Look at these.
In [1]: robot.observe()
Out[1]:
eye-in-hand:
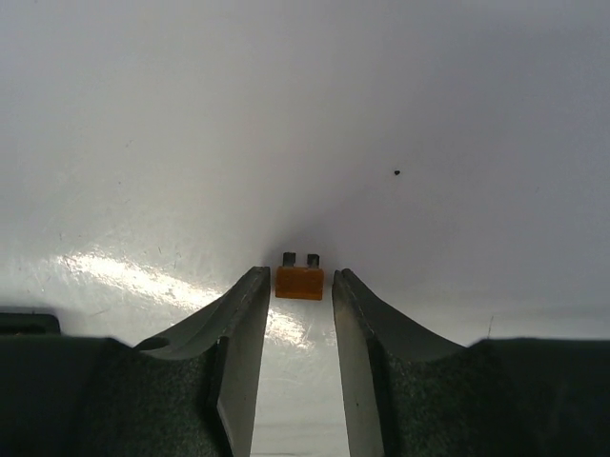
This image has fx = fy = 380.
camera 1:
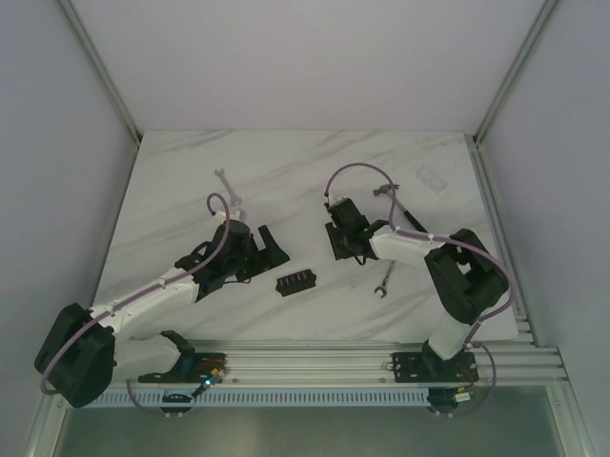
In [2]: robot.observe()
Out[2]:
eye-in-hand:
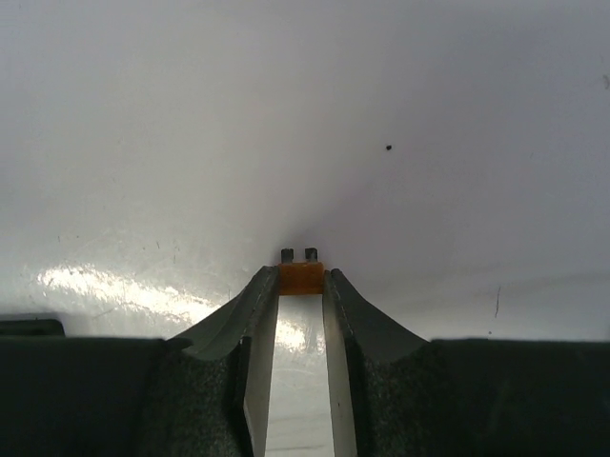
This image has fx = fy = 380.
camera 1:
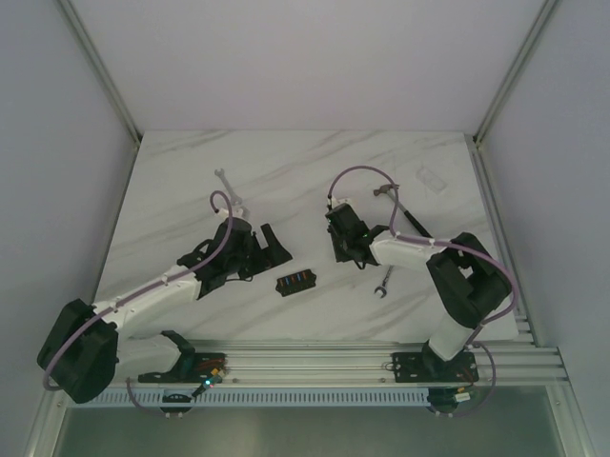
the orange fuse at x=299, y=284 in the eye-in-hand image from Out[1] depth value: 14.6 centimetres
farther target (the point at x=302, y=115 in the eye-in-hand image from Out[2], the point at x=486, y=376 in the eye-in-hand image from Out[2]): the point at x=302, y=115 in the eye-in-hand image from Out[2]
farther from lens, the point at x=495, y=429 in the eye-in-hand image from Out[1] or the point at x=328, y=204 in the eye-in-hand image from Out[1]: the point at x=328, y=204 in the eye-in-hand image from Out[1]
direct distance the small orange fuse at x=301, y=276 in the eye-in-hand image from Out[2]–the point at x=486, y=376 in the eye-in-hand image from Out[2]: 11.6 centimetres
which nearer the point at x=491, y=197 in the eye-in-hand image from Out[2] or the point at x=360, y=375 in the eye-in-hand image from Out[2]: the point at x=360, y=375 in the eye-in-hand image from Out[2]
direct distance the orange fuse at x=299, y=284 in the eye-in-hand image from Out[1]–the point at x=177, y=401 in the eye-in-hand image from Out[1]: 9.6 centimetres
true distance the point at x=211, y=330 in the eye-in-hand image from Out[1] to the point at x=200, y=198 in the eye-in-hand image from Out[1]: 7.2 centimetres
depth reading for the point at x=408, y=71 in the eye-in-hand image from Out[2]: 13.2 centimetres
